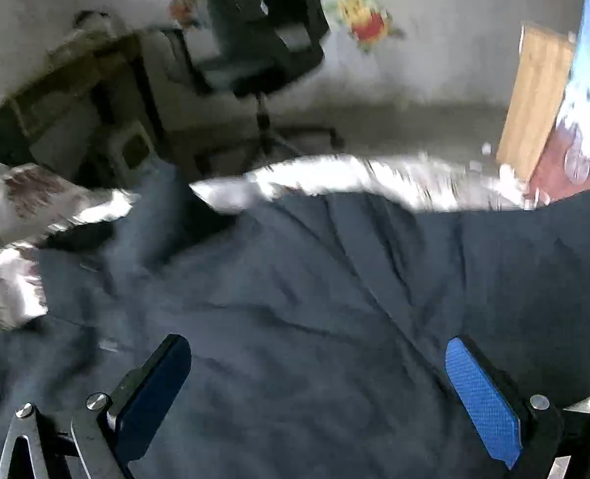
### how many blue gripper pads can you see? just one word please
two

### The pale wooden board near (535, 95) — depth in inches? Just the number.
31.5

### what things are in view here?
there's a big dark piece of cloth, a rumpled pale patterned cloth under it, a swivel chair, a desk, a pale wooden board and the gripper's two fingers.

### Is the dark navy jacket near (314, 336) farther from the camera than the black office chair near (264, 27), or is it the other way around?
black office chair

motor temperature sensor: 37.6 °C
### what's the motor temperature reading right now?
it's 37.6 °c

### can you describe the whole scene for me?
the gripper is held over a big dark navy piece of fabric that's spread across a lighter, rumpled patterned cloth. behind it is a plain grey room with a dark swivel chair, a desk on the left and a pale wooden board on the right.

